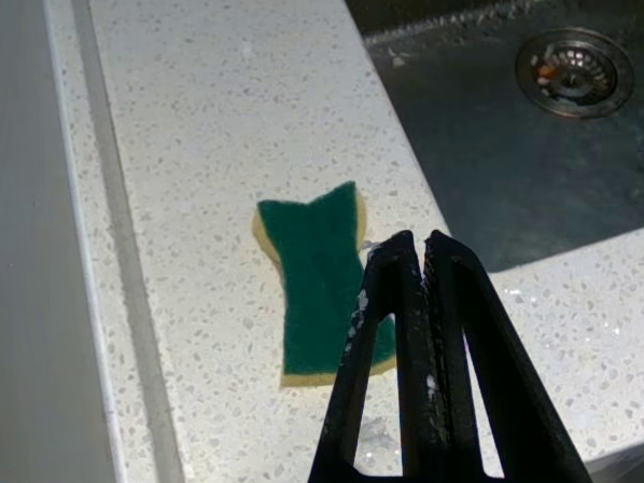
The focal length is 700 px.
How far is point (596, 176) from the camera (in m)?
0.653
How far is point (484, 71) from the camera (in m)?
0.710
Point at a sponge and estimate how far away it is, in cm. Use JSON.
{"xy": [309, 234], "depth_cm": 35.0}
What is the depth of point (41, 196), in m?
0.320
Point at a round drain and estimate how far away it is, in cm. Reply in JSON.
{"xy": [572, 61], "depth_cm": 71.4}
